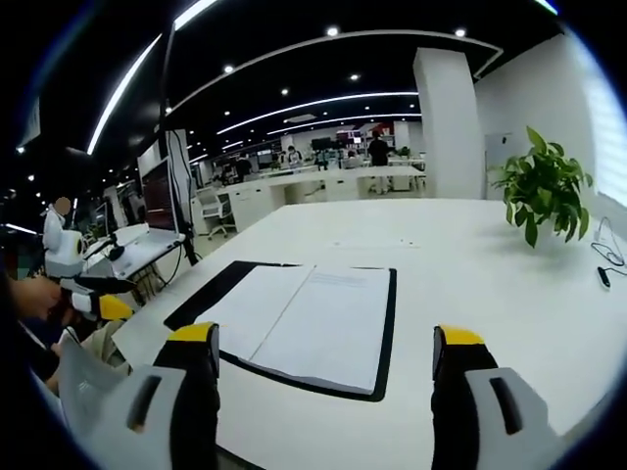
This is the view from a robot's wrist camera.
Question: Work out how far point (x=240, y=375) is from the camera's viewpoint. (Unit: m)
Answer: Approximately 0.249 m.

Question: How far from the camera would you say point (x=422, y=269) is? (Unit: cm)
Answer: Approximately 44.2 cm.

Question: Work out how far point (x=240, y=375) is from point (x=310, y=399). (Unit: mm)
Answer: Approximately 115 mm.

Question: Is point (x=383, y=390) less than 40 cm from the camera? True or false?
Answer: True.

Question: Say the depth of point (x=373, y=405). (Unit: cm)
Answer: Approximately 18.8 cm.

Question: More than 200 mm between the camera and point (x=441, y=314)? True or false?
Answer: True.

